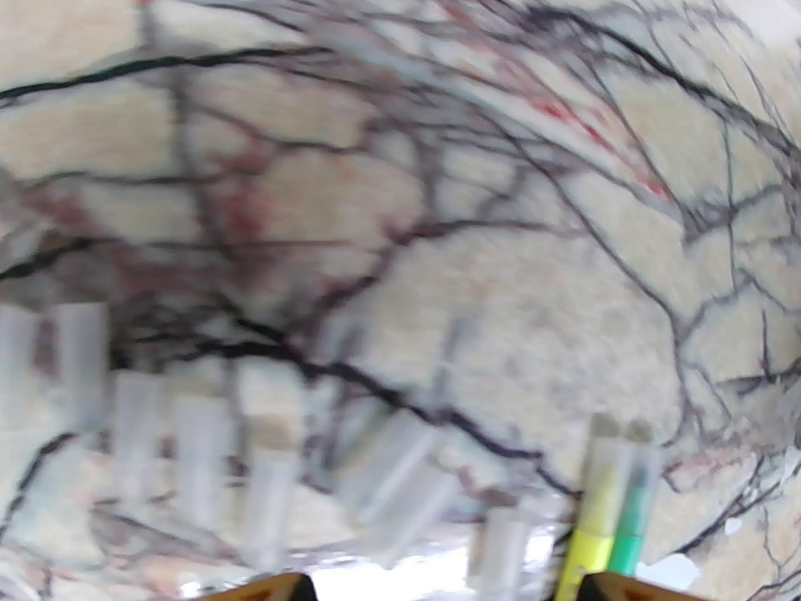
is the gripper left of the green marker @ (640, 494)? Return a boolean. Answer: True
Please indicate whether the robot's gripper is to the left or right of the yellow marker @ (609, 469) in the image. Answer: Left.
Would the fingertips undershoot the green marker @ (640, 494) if the gripper advanced 20 cm? Return a boolean. Answer: False
